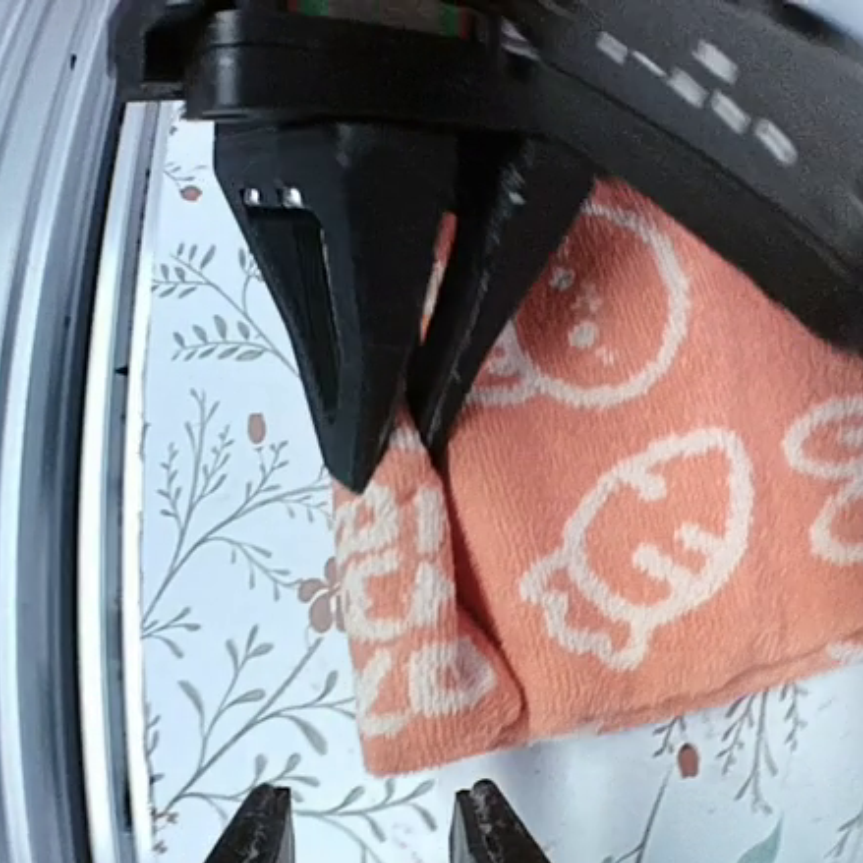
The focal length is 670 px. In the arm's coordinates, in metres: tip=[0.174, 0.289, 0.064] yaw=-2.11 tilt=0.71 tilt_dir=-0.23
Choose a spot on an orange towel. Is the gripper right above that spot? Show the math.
Orange towel: pixel (685, 512)
Spot straight below the gripper: (402, 778)
Offset right in the image ≈ 0.057 m
Offset up in the image ≈ 0.048 m
Image right, in the arm's axes = (cos(yaw), sin(yaw)) = (cos(-2.11), sin(-2.11)) = (-0.513, -0.858)
Image up, in the arm's axes = (-sin(yaw), cos(yaw)) = (0.858, -0.513)
Move = offset right × image right + offset up × image up = 0.057 × (-0.513, -0.858) + 0.048 × (0.858, -0.513) = (0.012, -0.074) m
New position = tip + move = (0.174, 0.289) + (0.012, -0.074) = (0.186, 0.215) m
Length of the move = √(0.012² + (-0.074)²) = 0.075 m
Lined up (within 0.02 m)? 0.075 ≥ 0.02, so no
